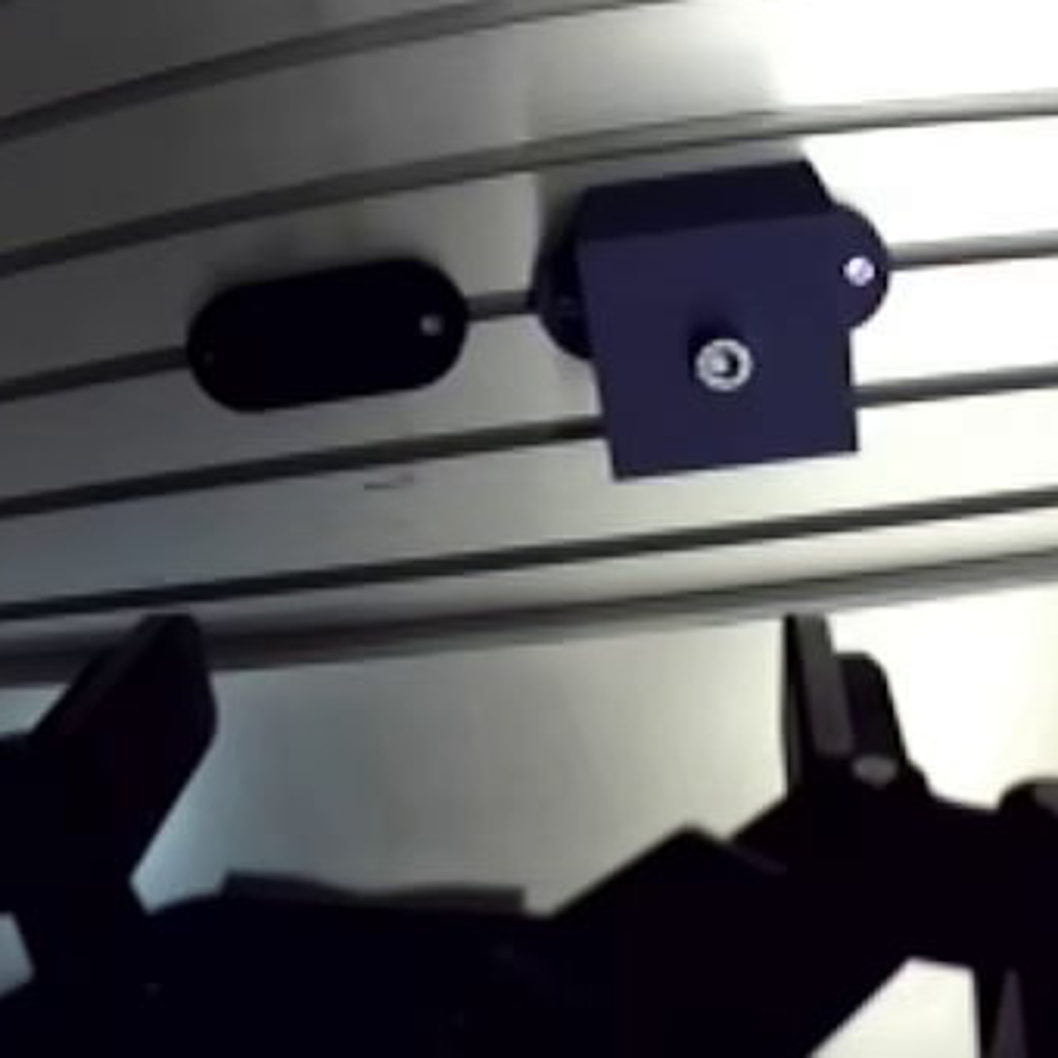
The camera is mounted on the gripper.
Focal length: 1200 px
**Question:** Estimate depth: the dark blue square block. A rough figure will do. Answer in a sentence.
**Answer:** The depth of the dark blue square block is 13 in.

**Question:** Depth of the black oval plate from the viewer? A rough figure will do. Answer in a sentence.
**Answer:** The distance from the camera to the black oval plate comes out to 15 in.

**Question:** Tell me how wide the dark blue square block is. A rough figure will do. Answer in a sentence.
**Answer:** The span of the dark blue square block from edge to edge is 3 in.

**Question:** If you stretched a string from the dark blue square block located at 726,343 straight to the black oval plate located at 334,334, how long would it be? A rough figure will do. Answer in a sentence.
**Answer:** distance from the dark blue square block located at 726,343 to the black oval plate located at 334,334 is roughly 6 in

